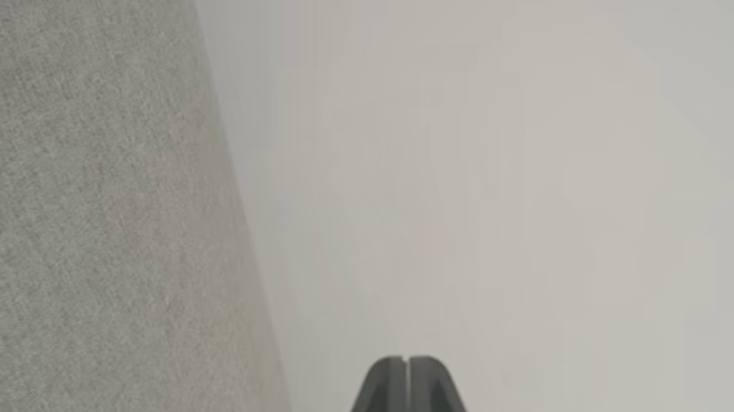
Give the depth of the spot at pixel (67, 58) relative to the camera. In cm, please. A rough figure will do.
I'd estimate 23 centimeters.
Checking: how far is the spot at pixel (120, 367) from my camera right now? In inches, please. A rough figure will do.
Approximately 9 inches.
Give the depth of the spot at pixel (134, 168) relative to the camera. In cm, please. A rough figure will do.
27 centimeters, roughly.
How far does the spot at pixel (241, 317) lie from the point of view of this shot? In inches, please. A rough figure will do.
I'd estimate 15 inches.
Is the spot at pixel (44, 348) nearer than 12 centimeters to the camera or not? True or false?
False.
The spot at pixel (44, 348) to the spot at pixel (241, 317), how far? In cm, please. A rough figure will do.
Best guess: 18 centimeters.
